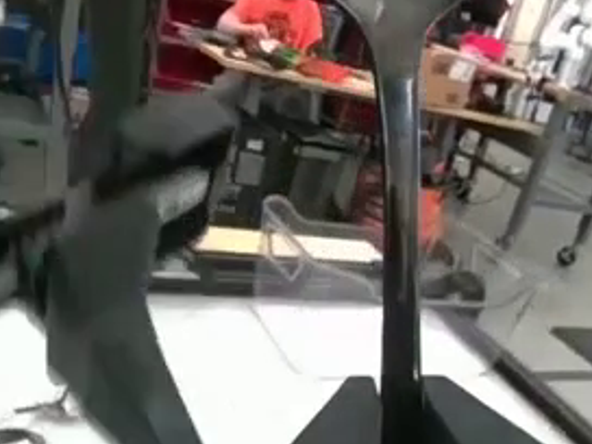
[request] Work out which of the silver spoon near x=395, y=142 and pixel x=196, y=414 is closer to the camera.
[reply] Going with the silver spoon near x=395, y=142.
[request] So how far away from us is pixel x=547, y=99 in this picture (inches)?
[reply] 145.3 in.
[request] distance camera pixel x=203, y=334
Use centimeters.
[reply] Maybe 62.2 cm.
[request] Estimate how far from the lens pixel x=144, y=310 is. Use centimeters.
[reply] It's roughly 16.8 cm from the lens.
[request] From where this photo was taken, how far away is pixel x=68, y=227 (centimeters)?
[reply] Estimated at 16.9 cm.
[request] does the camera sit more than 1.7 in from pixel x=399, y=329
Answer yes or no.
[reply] Yes
